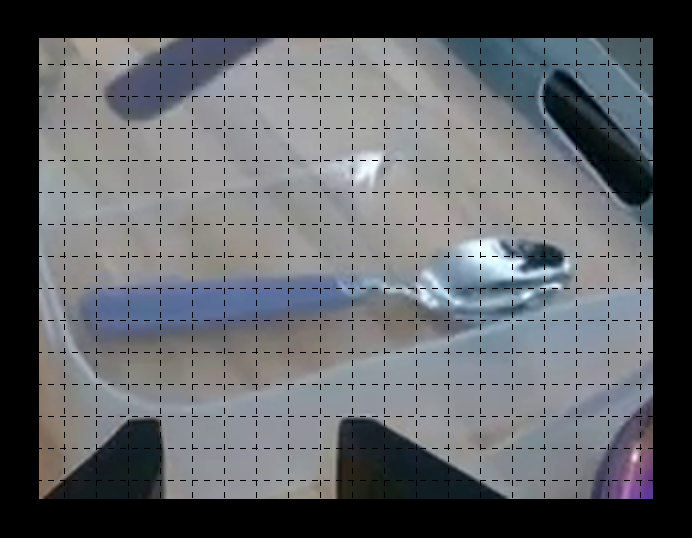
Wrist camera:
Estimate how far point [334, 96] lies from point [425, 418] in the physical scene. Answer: ~161 mm
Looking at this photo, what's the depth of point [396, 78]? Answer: Approximately 412 mm.
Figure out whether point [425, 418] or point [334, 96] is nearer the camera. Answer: I'd say point [425, 418].
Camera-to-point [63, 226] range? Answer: 311 mm.
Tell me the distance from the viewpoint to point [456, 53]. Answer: Looks like 432 mm.
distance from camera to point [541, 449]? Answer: The depth is 301 mm.
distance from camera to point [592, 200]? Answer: Depth: 391 mm.
